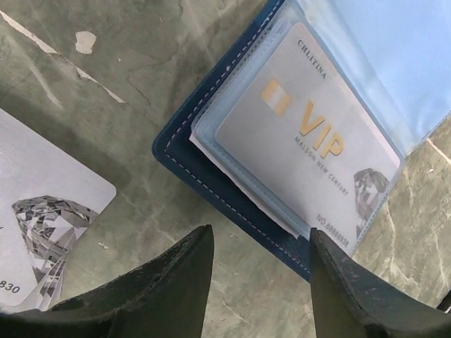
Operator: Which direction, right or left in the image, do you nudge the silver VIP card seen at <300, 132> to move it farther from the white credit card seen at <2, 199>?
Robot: right
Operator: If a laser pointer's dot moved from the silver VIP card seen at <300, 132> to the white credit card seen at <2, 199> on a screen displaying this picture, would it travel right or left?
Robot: left
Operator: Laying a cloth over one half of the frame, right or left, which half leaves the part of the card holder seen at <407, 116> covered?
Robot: right
